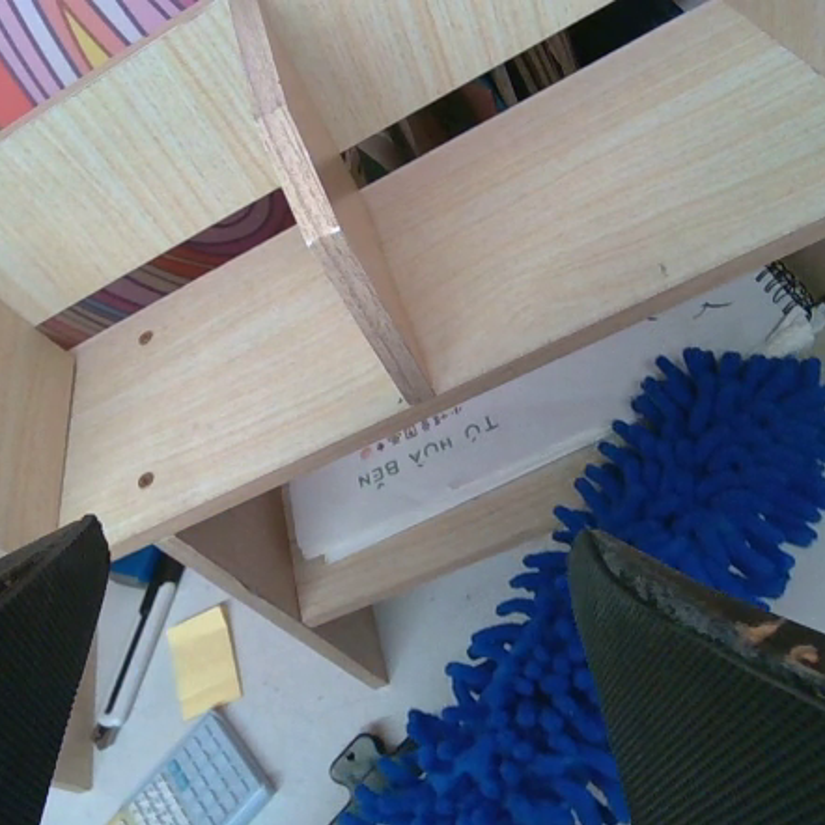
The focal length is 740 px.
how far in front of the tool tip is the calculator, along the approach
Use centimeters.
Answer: 6.0
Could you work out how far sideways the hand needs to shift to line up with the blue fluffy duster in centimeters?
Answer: right: 6.1
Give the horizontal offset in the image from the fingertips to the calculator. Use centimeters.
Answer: left: 9.5
